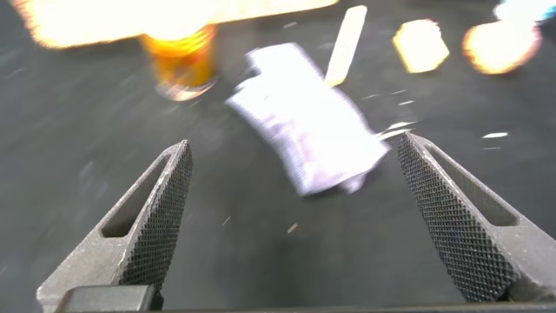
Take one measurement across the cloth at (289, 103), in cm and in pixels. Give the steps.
Physical size ≈ 20.8 cm
Edges: (249, 52), (358, 189)
Size in pixels = √((358 − 249)² + (189 − 52)²) = 175 px
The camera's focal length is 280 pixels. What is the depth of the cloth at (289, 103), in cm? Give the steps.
Distance from the camera = focal length × physical size / size in pixels = 280 × 20.8 / 175 = 33.3 cm
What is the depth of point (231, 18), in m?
0.379
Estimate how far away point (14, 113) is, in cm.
27.9
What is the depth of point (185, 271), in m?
0.248
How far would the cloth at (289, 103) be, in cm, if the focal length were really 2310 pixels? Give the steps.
Distance from the camera = focal length × physical size / size in pixels = 2310 × 20.8 / 175 = 274.6 cm
